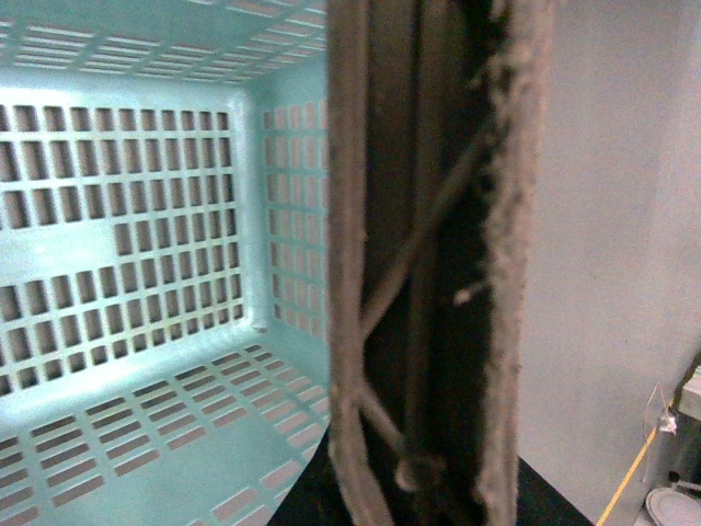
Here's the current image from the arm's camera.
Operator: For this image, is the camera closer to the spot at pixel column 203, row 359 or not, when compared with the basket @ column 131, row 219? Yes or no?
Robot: no
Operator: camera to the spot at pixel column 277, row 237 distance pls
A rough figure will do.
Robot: approx. 35 cm
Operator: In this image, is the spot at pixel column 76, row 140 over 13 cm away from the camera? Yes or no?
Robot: yes
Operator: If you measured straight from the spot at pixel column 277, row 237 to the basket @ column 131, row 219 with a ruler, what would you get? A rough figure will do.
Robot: approx. 11 cm
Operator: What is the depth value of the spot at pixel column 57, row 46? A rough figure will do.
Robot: approx. 21 cm
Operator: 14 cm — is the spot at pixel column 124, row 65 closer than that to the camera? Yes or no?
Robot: no
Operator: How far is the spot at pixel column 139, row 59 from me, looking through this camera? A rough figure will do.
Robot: approx. 25 cm
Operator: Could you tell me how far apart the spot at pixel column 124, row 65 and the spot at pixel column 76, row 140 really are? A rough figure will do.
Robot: approx. 6 cm
